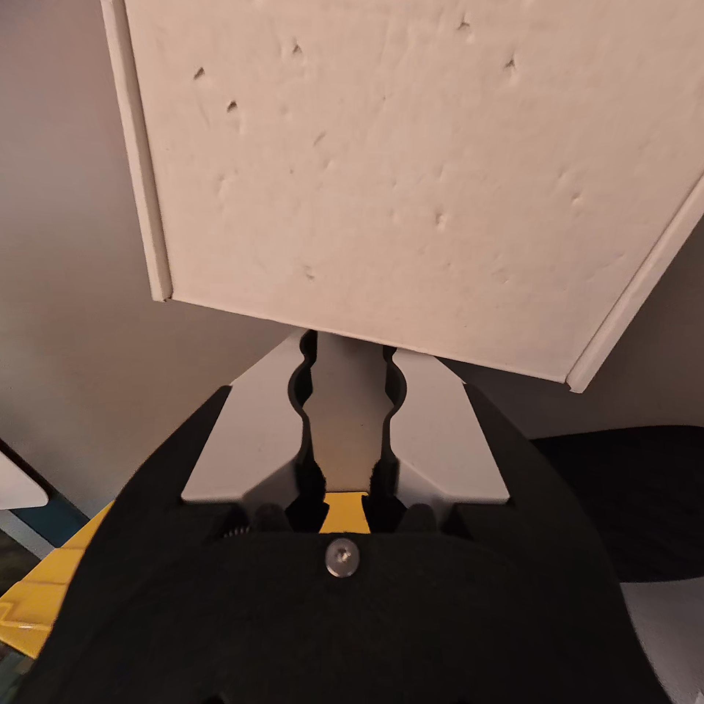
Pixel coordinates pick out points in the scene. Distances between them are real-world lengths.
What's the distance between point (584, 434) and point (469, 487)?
154 mm.
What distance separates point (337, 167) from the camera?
81 mm.
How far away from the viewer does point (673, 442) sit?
154 mm.
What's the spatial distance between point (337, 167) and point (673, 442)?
210 mm.
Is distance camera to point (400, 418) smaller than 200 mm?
Yes.
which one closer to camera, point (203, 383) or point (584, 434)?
Point (584, 434).
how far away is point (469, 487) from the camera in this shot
65 mm.
